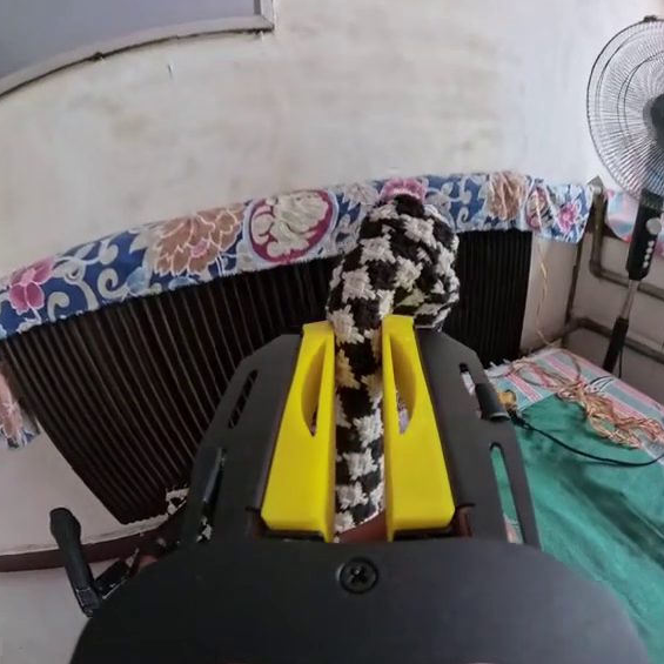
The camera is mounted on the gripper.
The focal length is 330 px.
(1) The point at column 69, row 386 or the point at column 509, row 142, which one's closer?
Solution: the point at column 69, row 386
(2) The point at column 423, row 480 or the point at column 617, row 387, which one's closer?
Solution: the point at column 423, row 480
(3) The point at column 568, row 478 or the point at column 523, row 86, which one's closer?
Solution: the point at column 568, row 478
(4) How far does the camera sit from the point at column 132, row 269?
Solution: 0.523 m
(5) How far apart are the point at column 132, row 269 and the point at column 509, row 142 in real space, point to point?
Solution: 1.067 m
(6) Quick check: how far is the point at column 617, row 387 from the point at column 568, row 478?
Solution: 0.426 m
